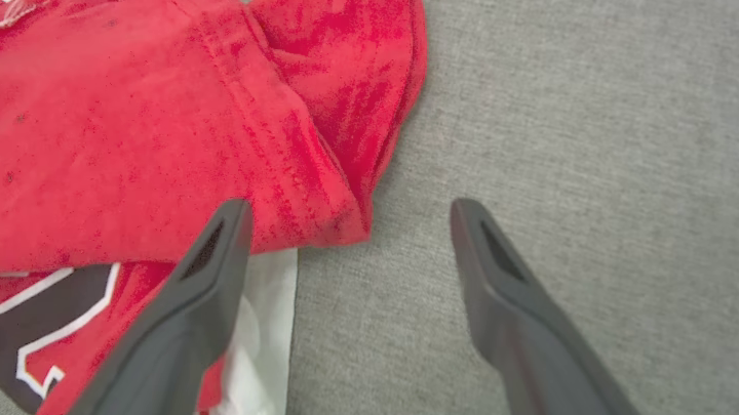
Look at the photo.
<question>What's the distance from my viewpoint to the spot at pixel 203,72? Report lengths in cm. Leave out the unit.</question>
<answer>14.5</answer>
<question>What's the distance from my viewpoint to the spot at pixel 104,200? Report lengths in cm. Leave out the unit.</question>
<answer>13.2</answer>
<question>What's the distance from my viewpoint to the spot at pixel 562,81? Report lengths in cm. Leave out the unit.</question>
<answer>17.9</answer>
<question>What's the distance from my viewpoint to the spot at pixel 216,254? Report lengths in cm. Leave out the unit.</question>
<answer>8.9</answer>
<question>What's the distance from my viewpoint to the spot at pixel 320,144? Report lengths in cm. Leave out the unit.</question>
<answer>14.0</answer>
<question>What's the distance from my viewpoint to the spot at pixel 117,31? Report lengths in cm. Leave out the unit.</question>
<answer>17.1</answer>
